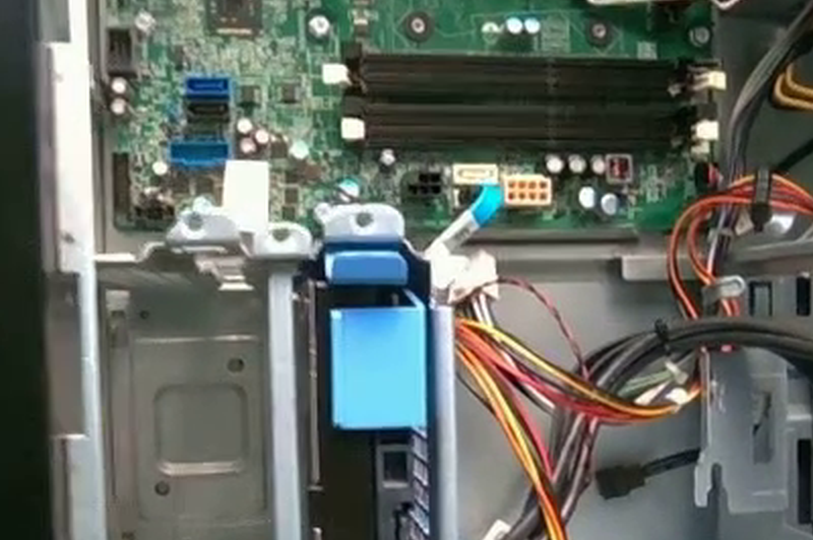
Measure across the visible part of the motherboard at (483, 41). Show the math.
Actual size ≈ 24.1 cm
Edges: (106, 41), (712, 41)
Size in the image = 712 − 106 = 606 px
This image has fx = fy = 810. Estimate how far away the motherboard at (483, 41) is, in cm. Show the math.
Distance from the camera = focal length × actual size ÷ size in the image = 810 × 24.1 ÷ 606 = 32.2 cm
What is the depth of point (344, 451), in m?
0.179
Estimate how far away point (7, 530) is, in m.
0.150
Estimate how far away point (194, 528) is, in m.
0.322
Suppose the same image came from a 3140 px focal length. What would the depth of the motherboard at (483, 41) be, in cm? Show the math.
Distance from the camera = focal length × actual size ÷ size in the image = 3140 × 24.1 ÷ 606 = 124.9 cm
